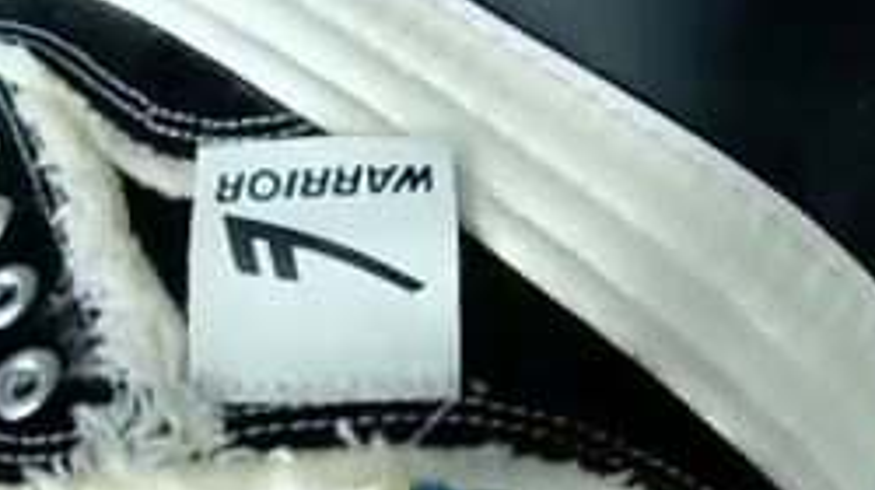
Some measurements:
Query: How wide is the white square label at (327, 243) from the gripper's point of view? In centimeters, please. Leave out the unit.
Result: 3.5
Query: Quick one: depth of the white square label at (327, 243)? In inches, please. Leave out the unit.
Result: 3.6
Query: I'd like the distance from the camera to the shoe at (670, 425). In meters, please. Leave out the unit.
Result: 0.088
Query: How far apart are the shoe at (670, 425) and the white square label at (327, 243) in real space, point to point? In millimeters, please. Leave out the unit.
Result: 49
